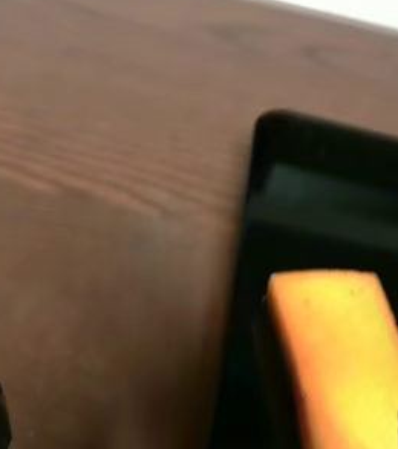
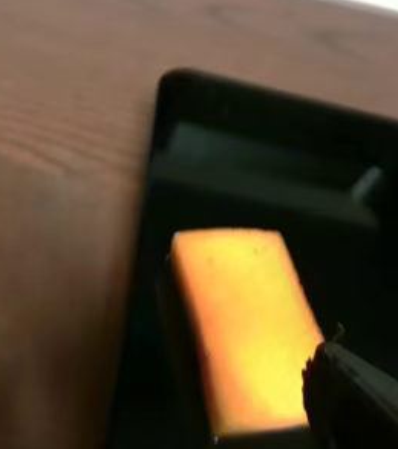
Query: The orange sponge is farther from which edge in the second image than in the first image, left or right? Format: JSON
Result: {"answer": "right"}
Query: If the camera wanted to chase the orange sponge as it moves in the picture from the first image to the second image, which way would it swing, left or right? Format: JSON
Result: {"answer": "left"}
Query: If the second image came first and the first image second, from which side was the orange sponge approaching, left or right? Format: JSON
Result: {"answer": "left"}
